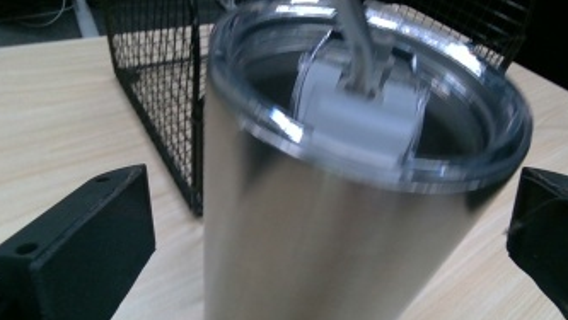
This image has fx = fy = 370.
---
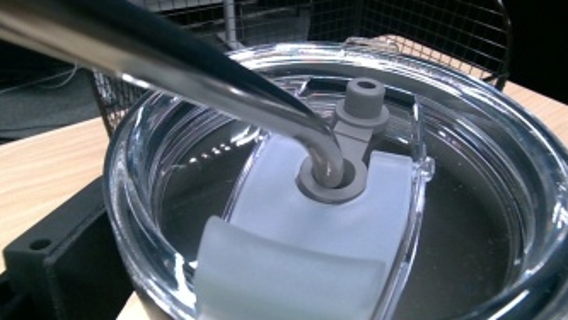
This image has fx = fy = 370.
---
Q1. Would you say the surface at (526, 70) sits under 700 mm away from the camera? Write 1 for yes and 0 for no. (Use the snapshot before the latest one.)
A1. 1

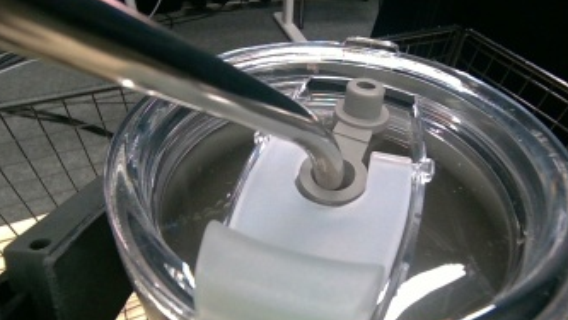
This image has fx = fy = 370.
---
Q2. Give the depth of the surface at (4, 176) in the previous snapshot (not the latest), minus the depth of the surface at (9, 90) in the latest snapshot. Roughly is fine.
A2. -1130 mm

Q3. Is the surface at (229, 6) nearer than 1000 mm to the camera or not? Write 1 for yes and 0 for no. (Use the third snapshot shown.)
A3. 0

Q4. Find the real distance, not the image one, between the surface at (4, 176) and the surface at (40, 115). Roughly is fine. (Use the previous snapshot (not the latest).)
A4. 1467 mm

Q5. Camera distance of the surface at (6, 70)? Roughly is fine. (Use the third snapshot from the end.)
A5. 353 mm

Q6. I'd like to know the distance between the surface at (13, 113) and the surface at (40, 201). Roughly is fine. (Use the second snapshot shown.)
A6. 1586 mm

